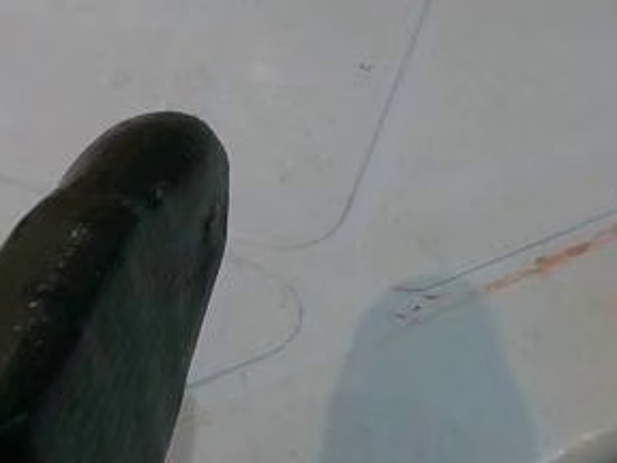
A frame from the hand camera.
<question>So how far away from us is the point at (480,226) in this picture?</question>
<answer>Roughly 6 in.</answer>
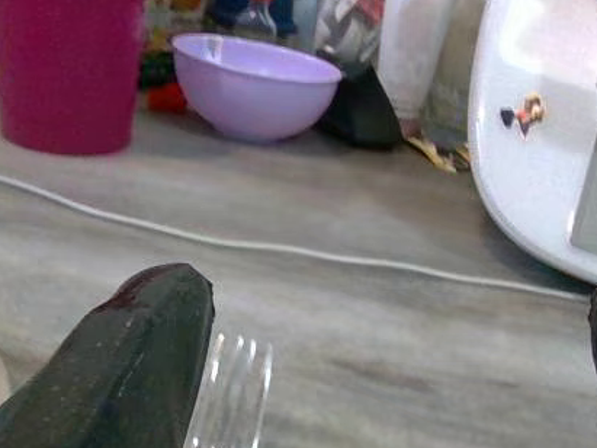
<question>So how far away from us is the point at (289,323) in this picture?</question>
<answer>Roughly 11 in.</answer>
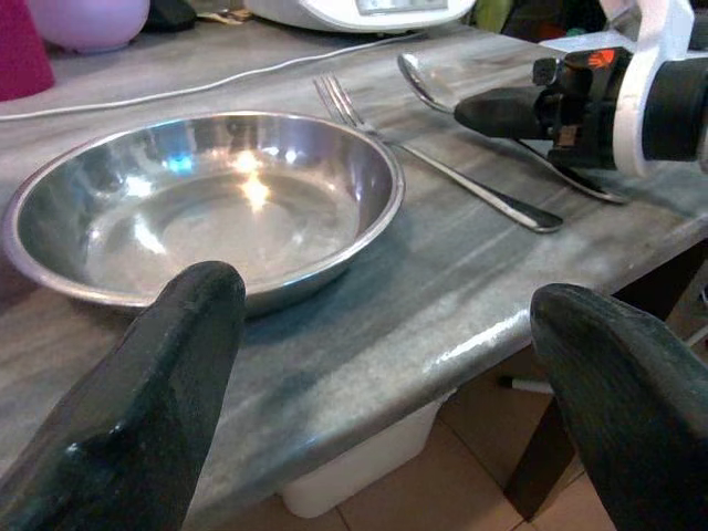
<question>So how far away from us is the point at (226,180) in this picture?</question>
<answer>Roughly 10 in.</answer>
